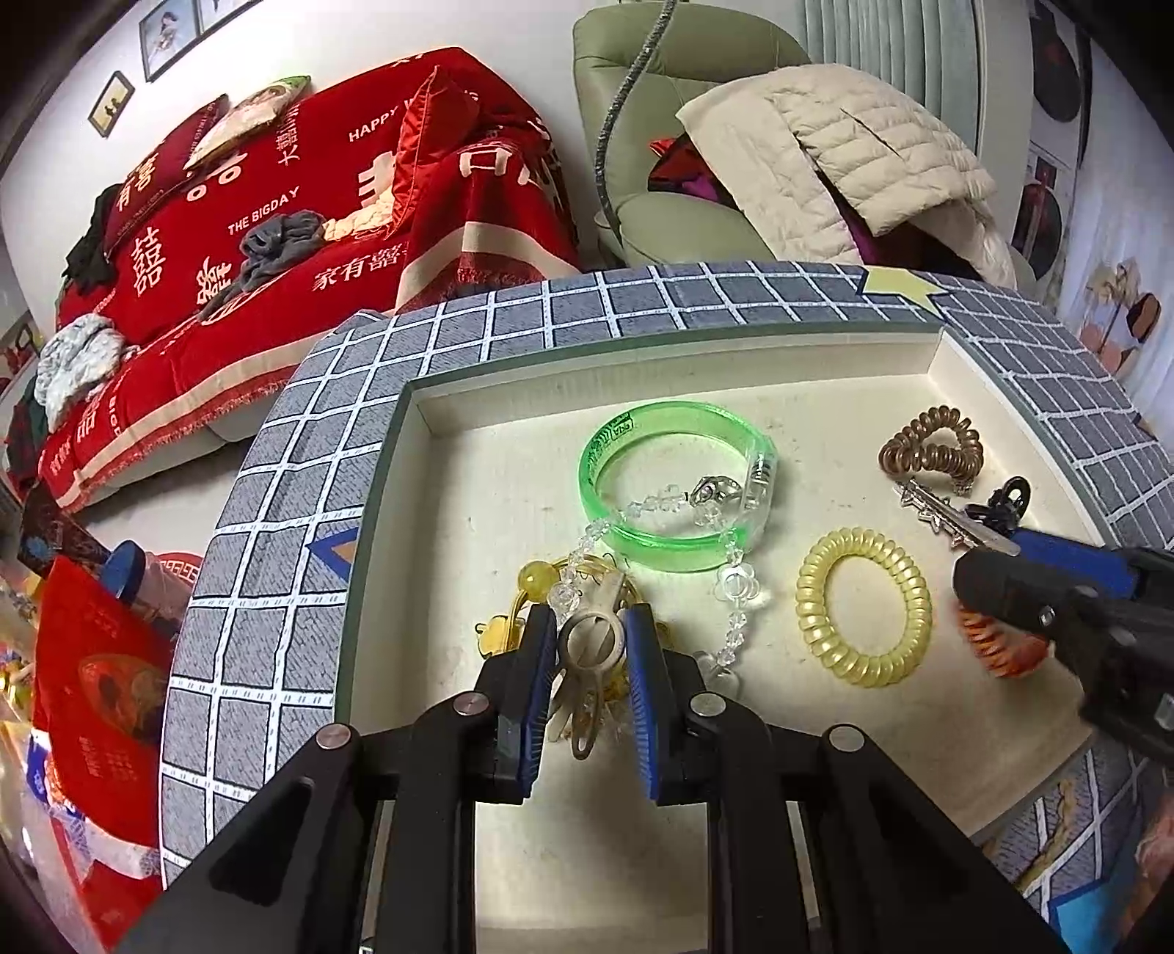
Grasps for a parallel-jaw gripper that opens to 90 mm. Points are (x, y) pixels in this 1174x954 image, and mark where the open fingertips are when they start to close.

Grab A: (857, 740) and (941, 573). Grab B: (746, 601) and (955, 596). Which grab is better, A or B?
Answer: B

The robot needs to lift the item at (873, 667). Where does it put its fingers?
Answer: [[803, 698], [901, 534]]

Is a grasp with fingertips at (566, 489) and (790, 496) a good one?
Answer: Yes

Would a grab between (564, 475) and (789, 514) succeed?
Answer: Yes

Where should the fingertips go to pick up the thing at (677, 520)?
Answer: [[563, 480], [793, 493]]

